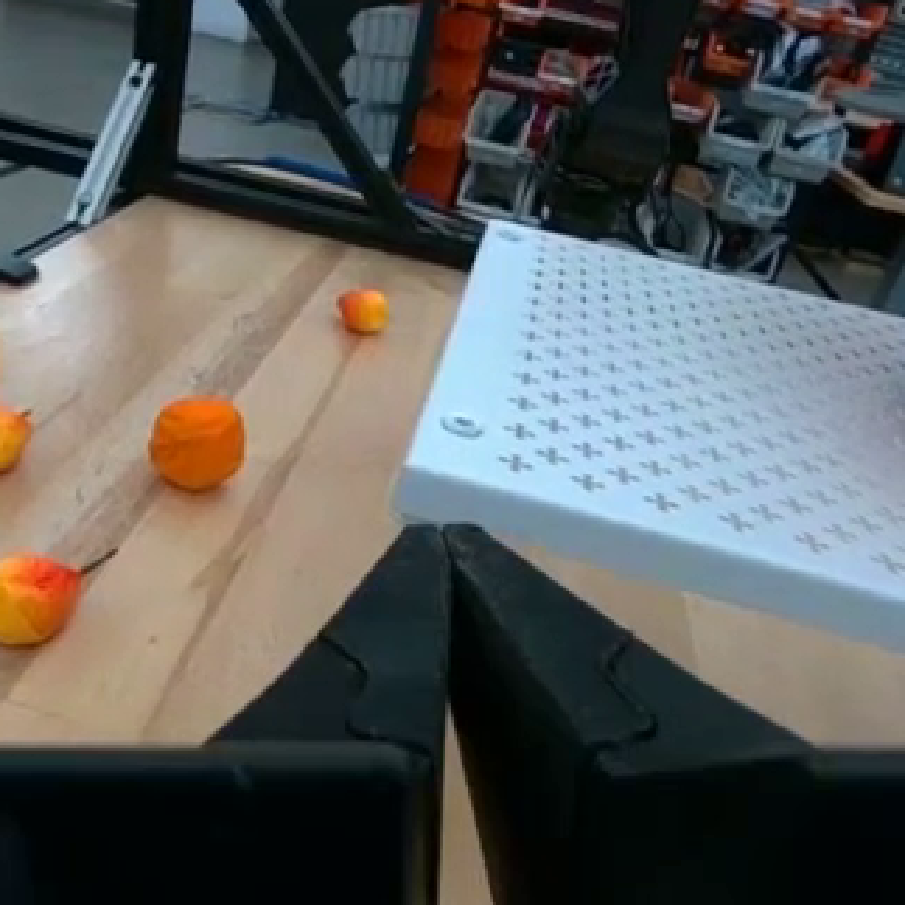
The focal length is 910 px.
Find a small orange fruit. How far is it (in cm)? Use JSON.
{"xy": [197, 432], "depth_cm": 39.2}
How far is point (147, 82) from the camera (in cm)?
74.0
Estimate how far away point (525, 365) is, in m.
0.246
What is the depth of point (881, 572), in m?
0.182
